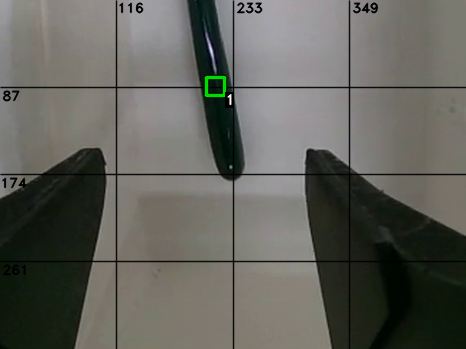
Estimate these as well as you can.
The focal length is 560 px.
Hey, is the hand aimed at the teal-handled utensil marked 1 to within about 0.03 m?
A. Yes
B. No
B. No
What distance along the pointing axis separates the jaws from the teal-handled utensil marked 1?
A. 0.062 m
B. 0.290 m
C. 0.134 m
A. 0.062 m
